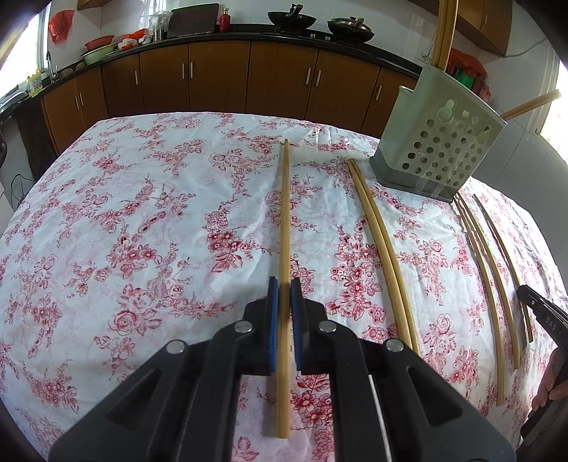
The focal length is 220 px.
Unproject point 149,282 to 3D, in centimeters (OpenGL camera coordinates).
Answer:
(-8.2, -3.1, -11.4)

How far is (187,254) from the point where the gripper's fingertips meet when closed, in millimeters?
65

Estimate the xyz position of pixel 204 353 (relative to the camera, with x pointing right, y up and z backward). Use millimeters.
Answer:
(-27, -42, -64)

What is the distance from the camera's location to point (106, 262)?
0.378 ft

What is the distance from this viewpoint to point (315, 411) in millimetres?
84

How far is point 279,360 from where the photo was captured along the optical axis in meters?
0.101

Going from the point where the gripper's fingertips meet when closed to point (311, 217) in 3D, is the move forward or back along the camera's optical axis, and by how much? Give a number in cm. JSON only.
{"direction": "forward", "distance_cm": 3.7}

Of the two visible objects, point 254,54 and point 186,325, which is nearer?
point 186,325

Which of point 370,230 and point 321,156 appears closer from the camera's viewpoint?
point 370,230

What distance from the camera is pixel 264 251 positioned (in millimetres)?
142

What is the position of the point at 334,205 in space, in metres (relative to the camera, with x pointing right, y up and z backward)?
(0.044, 0.022, -0.180)

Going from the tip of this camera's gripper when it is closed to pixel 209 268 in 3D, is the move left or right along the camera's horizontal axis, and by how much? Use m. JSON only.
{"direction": "left", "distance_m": 0.045}

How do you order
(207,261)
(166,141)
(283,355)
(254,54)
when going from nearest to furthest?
(283,355) → (207,261) → (166,141) → (254,54)

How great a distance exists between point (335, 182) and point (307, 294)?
0.119 metres

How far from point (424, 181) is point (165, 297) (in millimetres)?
266

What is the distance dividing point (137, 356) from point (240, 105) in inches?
53.47

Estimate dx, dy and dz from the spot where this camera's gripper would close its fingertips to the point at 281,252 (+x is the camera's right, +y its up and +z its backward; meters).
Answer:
(-0.001, 0.022, -0.012)

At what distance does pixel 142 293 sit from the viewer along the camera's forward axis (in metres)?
0.109

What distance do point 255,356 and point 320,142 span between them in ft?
0.807

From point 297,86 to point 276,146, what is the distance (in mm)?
1103

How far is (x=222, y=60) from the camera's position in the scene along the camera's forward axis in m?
0.914

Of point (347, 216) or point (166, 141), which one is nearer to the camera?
point (347, 216)

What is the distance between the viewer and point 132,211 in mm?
146

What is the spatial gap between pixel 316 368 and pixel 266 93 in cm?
133.4

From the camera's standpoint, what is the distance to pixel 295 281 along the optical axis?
0.373 ft

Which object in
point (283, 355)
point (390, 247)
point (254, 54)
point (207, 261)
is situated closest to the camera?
point (283, 355)

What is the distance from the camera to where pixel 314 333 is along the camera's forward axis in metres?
0.072
